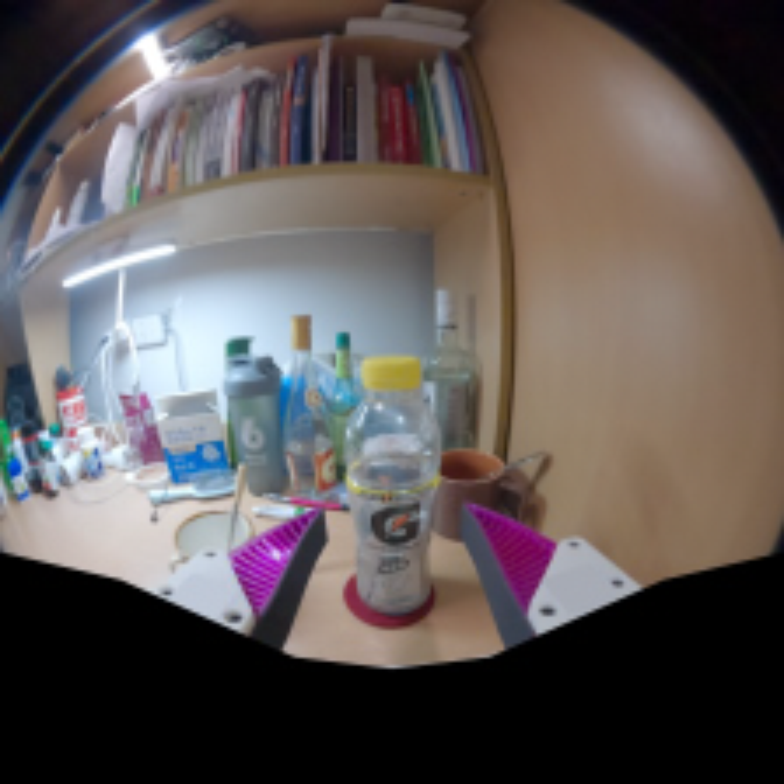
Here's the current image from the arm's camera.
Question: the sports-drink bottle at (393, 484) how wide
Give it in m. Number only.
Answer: 0.060

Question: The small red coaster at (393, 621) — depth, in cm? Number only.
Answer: 23.2

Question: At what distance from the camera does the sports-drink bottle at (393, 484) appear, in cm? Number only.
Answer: 19.0

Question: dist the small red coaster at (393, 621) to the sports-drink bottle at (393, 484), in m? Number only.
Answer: 0.168

